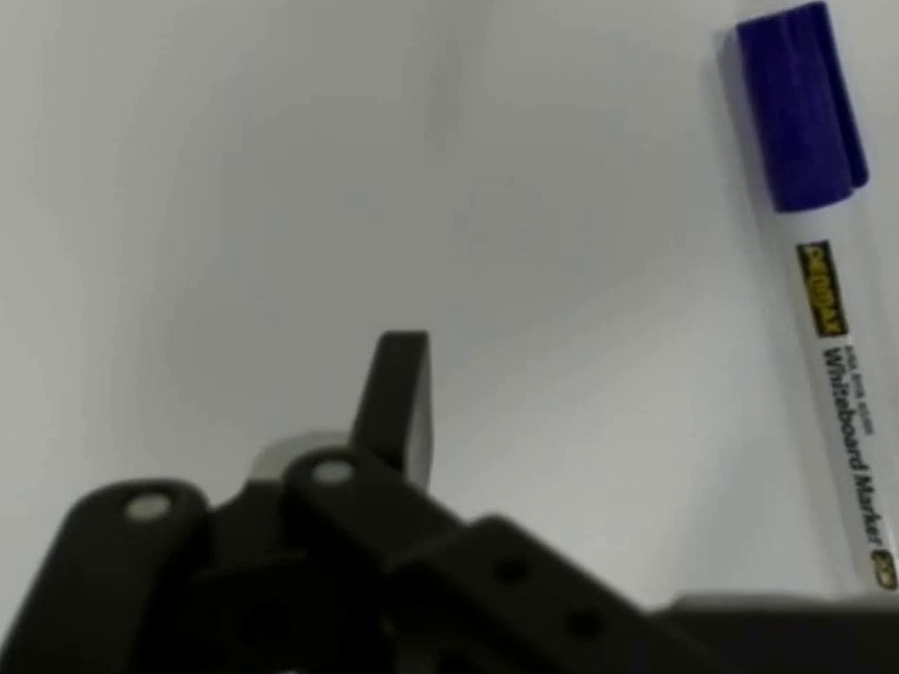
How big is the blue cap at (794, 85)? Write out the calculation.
Real size: about 3.8 cm
Edges: (776, 13), (825, 205)
Size in the image = sqrt((825 - 776)^2 + (205 - 13)^2) = 198 px
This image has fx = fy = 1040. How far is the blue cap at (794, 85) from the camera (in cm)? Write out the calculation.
Depth = focal length * real size / size in the image = 1040 * 3.8 / 198 = 20.0 cm
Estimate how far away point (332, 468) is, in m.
0.115
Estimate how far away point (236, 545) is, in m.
0.112
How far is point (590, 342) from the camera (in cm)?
22.3
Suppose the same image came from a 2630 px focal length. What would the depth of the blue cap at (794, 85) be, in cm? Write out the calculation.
Depth = focal length * real size / size in the image = 2630 * 3.8 / 198 = 50.5 cm
